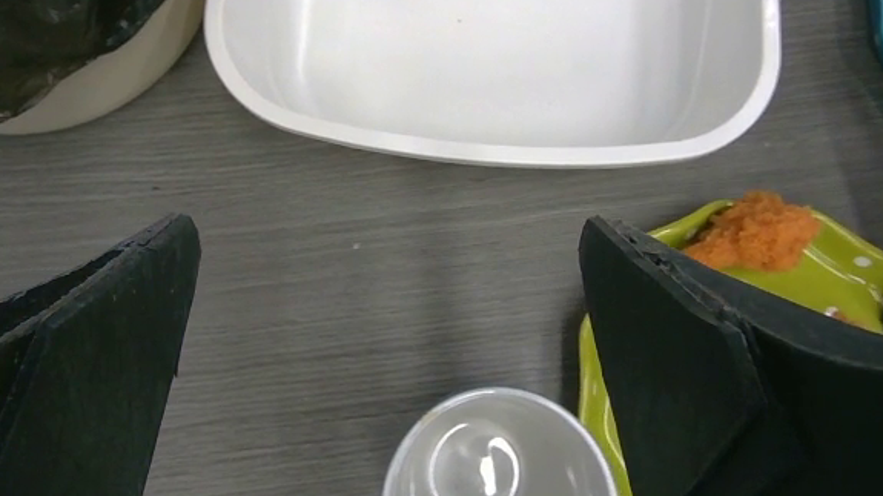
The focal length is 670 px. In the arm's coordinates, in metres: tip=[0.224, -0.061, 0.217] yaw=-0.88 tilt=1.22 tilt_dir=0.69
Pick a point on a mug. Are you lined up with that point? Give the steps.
Mug: pixel (498, 464)
Spot straight below the gripper: (399, 322)
Gap right in the picture ~ 0.048 m
Gap up in the picture ~ -0.067 m
Picture right, in the arm's axes = (cos(yaw), sin(yaw)) = (cos(-0.88), sin(-0.88)) = (0.637, -0.771)
Picture up, in the arm's axes = (-sin(yaw), cos(yaw)) = (0.771, 0.637)
Move = gap right * picture right + gap up * picture up = 0.048 * (0.637, -0.771) + (-0.067) * (0.771, 0.637) = (-0.021, -0.080) m
Target = tip + move = (0.224, -0.061) + (-0.021, -0.080) = (0.203, -0.141) m
Length of the move = sqrt((-0.021)**2 + (-0.080)**2) = 0.083 m
Lined up (within 0.02 m)? 0.083 >= 0.02, so no
